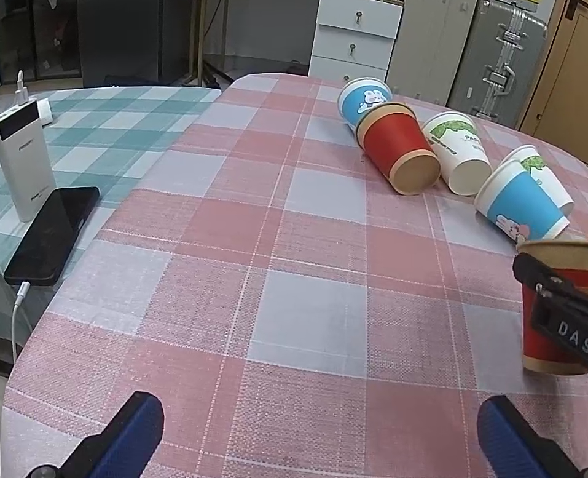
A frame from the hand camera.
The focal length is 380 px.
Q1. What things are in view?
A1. Paper cups, a phone, a white device, checked cloths, drawers, a metal case

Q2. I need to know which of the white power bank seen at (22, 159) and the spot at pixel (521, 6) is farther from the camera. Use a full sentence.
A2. Checking the white power bank seen at (22, 159) against the spot at pixel (521, 6), the farther from the camera turns out to be the spot at pixel (521, 6).

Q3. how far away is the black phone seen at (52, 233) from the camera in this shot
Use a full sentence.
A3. The range from the camera to the black phone seen at (52, 233) is 0.4 m.

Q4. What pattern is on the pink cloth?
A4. It has a checked pattern of pink, red and white squares.

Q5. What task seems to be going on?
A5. The gripper seems to be picking up or placing paper cups on a table.

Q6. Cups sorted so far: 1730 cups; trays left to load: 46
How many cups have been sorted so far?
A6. 1730 cups

